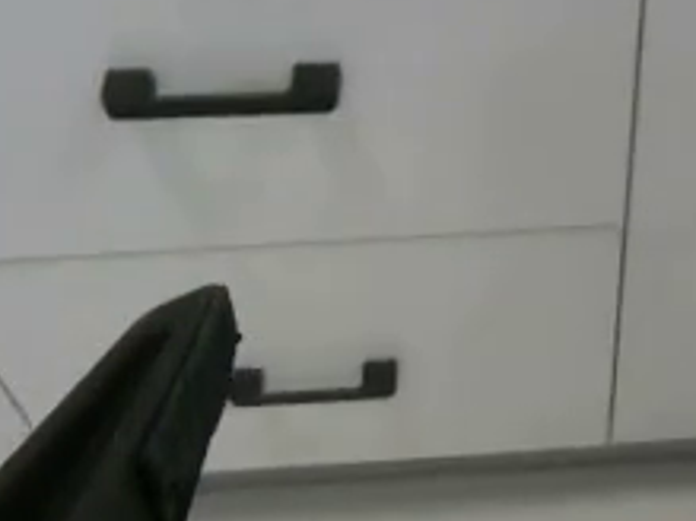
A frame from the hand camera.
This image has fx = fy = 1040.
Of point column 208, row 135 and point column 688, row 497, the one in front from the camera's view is point column 208, row 135.
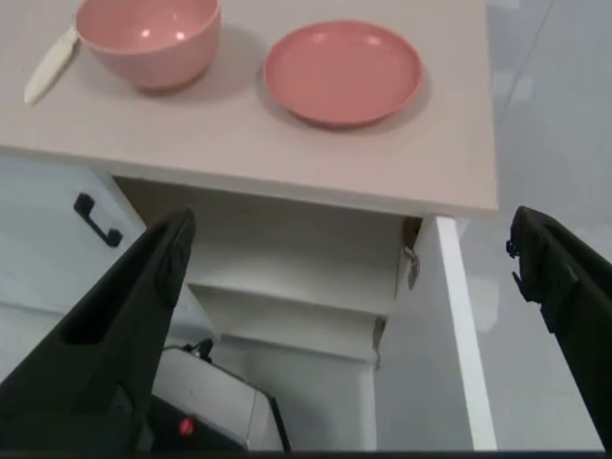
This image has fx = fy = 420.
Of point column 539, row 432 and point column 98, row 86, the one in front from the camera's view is point column 98, row 86.
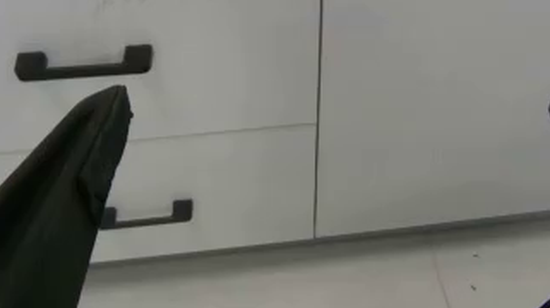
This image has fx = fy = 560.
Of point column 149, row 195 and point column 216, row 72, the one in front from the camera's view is point column 216, row 72.
